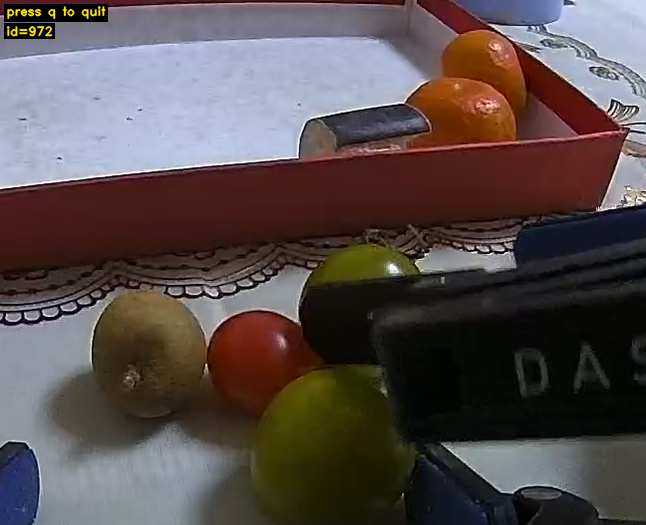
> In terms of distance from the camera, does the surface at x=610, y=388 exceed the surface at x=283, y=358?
nope
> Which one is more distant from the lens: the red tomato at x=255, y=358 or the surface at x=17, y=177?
surface at x=17, y=177
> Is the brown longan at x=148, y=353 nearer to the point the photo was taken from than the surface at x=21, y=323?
yep
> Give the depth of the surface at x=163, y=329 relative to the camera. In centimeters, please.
16.5
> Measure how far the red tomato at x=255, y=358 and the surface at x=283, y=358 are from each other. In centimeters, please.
0.6
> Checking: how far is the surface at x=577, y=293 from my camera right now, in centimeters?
9.2
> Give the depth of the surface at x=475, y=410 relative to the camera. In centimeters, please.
10.1
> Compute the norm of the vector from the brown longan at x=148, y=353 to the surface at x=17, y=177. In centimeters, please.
12.9
